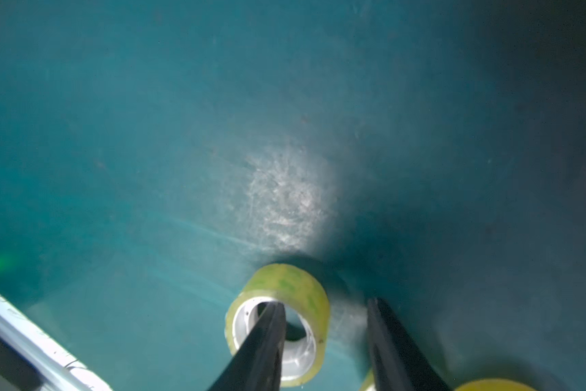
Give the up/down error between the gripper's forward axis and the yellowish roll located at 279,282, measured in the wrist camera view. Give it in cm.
1.7 cm up
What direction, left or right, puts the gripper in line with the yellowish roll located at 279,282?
left
